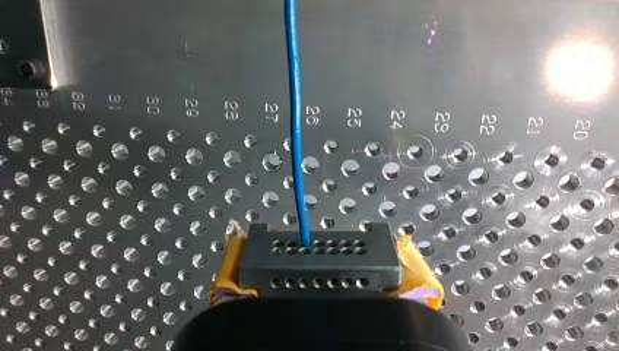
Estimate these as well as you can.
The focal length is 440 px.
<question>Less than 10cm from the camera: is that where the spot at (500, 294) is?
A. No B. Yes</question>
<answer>A</answer>
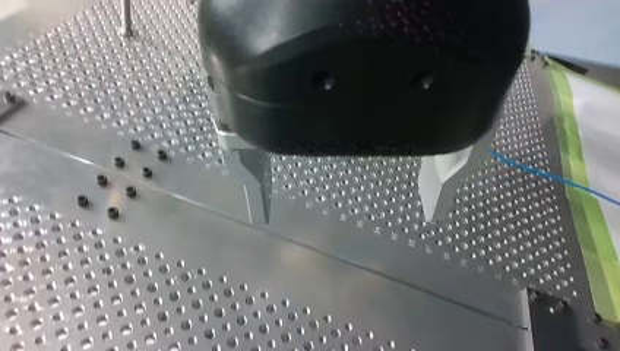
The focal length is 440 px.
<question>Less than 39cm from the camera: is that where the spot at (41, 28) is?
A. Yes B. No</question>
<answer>B</answer>
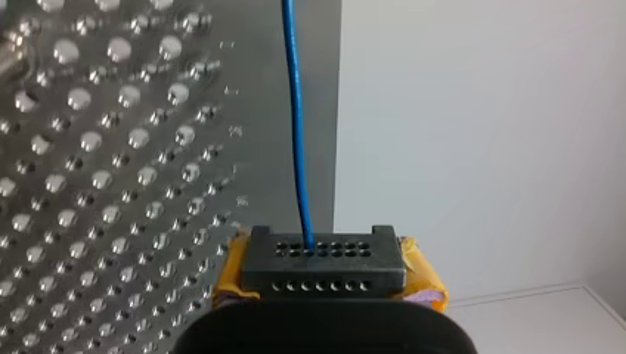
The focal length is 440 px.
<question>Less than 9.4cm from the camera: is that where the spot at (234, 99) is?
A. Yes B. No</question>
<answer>B</answer>
